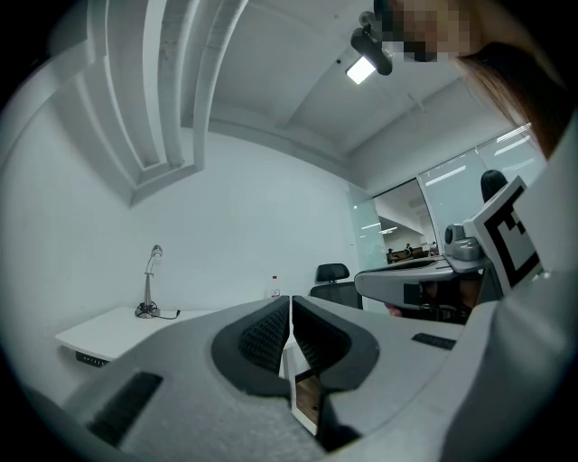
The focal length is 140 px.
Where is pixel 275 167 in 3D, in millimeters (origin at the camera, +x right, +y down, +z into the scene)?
(-170, -699, 1413)

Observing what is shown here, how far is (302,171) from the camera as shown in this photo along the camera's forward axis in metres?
1.619

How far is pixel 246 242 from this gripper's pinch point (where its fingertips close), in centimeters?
102.2

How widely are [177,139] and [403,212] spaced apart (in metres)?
6.024

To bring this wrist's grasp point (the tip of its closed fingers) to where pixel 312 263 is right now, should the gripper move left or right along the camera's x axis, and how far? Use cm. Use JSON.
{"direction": "right", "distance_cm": 22.0}

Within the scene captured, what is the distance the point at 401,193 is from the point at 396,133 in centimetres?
252.5

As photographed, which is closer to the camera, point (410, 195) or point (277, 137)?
point (277, 137)

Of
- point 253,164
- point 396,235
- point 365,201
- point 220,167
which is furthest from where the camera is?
point 396,235

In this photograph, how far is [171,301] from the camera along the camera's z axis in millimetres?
676

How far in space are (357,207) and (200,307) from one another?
235.1cm

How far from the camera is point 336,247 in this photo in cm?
159.1

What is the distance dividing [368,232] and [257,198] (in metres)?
1.812

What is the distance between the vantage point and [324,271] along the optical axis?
1357 millimetres

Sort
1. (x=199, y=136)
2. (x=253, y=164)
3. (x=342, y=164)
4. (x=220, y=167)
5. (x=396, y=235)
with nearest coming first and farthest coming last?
(x=199, y=136), (x=220, y=167), (x=253, y=164), (x=342, y=164), (x=396, y=235)

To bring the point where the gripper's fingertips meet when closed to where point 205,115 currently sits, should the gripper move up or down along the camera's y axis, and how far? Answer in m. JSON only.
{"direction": "up", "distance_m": 0.738}

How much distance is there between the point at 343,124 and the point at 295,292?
9.211 feet

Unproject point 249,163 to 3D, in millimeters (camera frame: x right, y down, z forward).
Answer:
(-409, -676, 1260)

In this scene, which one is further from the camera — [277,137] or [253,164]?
[277,137]

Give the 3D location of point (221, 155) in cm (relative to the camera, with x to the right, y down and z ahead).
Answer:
(-65.7, -72.0, 112.7)

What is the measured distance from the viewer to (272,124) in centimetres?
177.1

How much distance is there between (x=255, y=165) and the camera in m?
1.289

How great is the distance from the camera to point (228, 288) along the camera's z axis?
2.969 feet

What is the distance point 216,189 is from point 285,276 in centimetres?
96.2

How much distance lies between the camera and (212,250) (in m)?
0.917

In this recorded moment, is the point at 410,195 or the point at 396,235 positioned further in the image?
the point at 396,235

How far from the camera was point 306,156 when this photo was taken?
1.986 m

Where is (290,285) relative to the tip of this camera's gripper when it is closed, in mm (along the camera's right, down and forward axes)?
(-9, 437, 1055)
